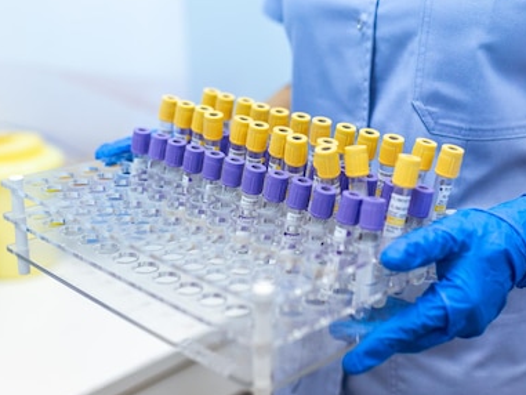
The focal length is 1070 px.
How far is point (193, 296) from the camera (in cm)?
85.9
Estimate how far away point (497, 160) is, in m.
0.981
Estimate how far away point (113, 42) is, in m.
1.536
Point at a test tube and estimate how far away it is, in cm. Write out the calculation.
Location: (401, 194)
Opposite edges: (391, 238), (410, 153)
Size in the image = sqrt((410 - 391)^2 + (238 - 153)^2) = 87 px
True size ≈ 7.1 cm
Depth = focal length * true size / size in the image = 1070 * 7.1 / 87 = 87.3 cm
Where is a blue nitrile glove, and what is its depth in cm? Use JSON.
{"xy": [463, 278], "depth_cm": 85.1}
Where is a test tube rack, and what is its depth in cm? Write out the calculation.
Location: (177, 278)
Opposite edges: (3, 184), (340, 355)
Size in the image = sqrt((340 - 3)^2 + (355 - 184)^2) = 378 px
True size ≈ 31.1 cm
Depth = focal length * true size / size in the image = 1070 * 31.1 / 378 = 88.0 cm
